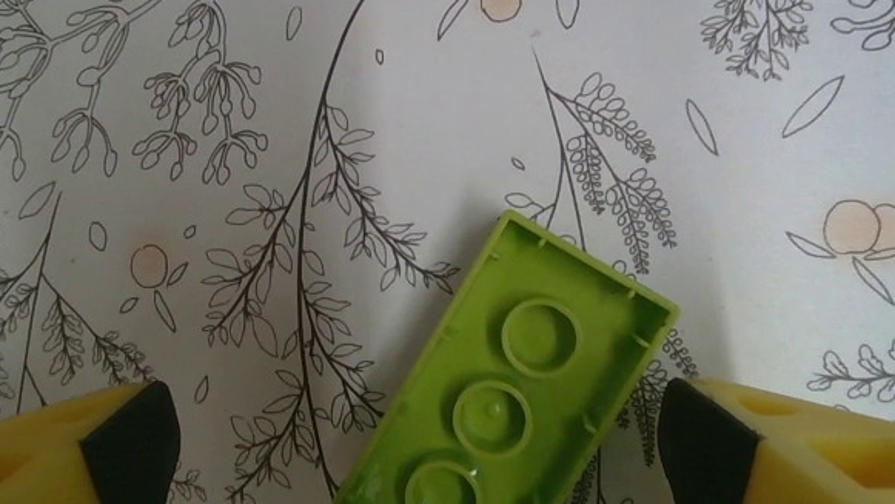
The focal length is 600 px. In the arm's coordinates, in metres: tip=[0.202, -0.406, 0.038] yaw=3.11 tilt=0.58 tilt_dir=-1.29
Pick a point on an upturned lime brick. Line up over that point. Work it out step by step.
Upturned lime brick: at (502, 412)
Where the gripper would land: (430, 394)
Error right in the image ≈ 0.012 m
Error up in the image ≈ -0.003 m
Image right, in the arm's axes = (cos(yaw), sin(yaw)) = (cos(3.11), sin(3.11)) = (-1.000, 0.032)
Image up, in the arm's axes = (-sin(yaw), cos(yaw)) = (-0.032, -1.000)
Move = error right * image right + error up * image up = 0.012 * (-1.000, 0.032) + (-0.003) * (-0.032, -1.000) = (-0.012, 0.003) m
New position = tip + move = (0.202, -0.406) + (-0.012, 0.003) = (0.190, -0.403) m
Length of the move = sqrt((-0.012)^2 + 0.003^2) = 0.012 m
Lined up before moving (within 0.02 m)? 0.012 < 0.02, so yes
